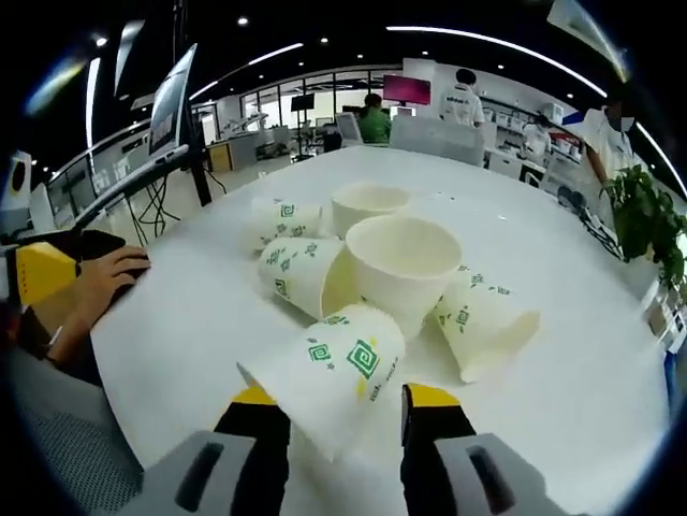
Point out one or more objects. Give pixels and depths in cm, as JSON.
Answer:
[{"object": "upright cup", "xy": [404, 258], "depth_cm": 15.4}]

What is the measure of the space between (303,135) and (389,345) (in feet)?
15.001

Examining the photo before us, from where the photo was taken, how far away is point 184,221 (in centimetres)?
39.4

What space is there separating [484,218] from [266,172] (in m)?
3.609

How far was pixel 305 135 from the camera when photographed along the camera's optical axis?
3.668 metres

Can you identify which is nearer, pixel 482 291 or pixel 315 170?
pixel 482 291

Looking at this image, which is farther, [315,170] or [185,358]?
[315,170]

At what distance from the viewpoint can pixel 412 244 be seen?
0.156 meters

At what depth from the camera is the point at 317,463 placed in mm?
102

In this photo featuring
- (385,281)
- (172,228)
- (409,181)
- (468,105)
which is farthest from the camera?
(468,105)

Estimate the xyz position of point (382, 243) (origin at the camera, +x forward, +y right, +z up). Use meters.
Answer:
(0.157, 0.026, 0.023)

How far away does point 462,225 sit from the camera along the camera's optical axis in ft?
1.089

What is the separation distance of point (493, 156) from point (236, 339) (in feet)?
8.490

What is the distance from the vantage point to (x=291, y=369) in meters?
0.078

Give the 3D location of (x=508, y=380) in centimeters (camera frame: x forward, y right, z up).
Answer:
(13.4, 13.3, -8.5)

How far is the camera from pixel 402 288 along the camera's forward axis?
0.120m

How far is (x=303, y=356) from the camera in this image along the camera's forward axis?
8.5 cm

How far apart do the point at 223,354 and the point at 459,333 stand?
0.599ft
